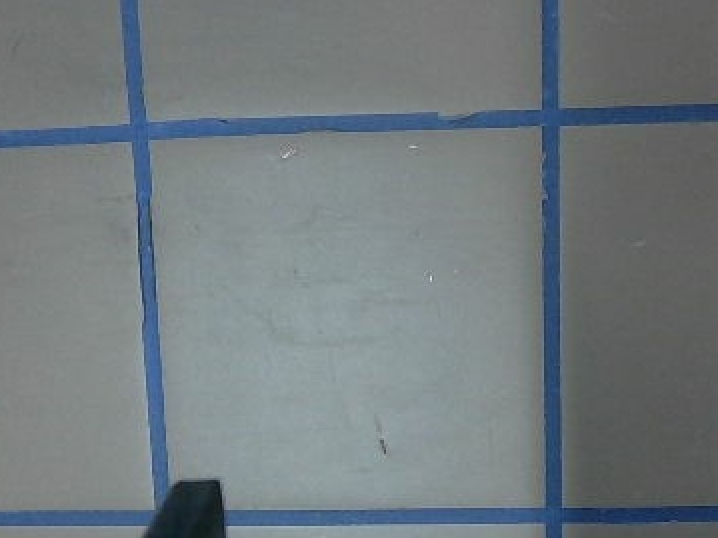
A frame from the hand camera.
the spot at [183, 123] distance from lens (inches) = 22
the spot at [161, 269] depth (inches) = 22
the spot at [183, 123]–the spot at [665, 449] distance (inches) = 13
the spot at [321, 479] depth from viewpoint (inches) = 23
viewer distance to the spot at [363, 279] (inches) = 22
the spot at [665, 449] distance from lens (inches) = 21
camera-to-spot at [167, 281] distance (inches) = 22
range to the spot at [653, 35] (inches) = 20
